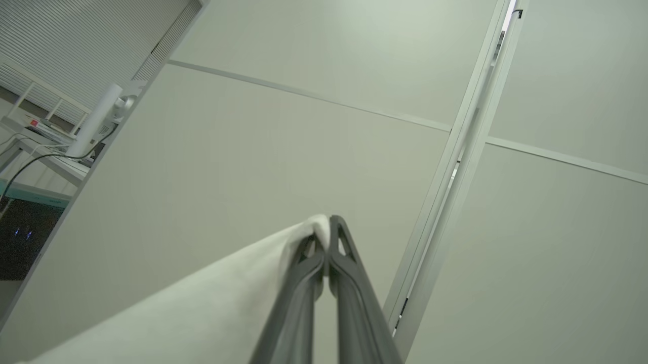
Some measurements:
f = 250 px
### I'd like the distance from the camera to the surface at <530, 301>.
43 cm

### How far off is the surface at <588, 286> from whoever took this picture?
42 cm

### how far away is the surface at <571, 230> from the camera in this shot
44 cm

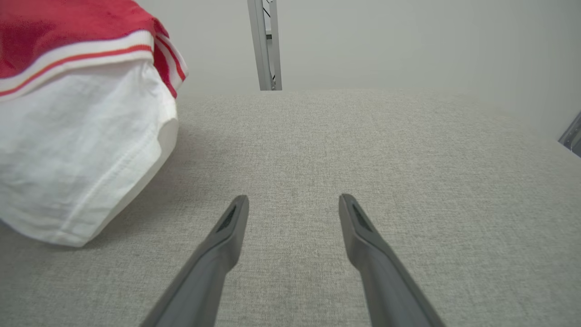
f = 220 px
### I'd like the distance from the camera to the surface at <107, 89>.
12 cm

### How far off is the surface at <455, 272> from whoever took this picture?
14 cm

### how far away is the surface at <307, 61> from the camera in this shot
62 cm

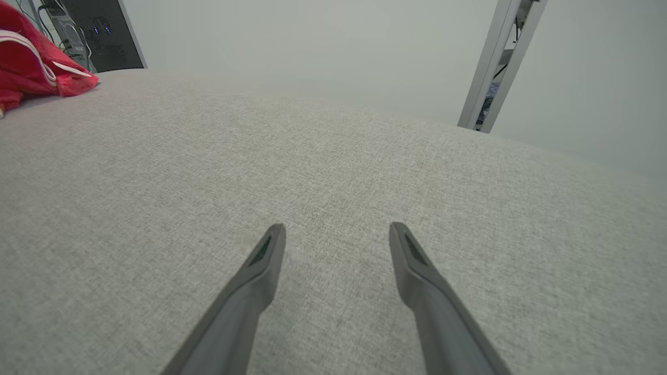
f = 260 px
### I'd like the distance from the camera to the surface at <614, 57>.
36 cm

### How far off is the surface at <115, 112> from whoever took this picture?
25 cm

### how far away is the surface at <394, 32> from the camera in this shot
48 cm

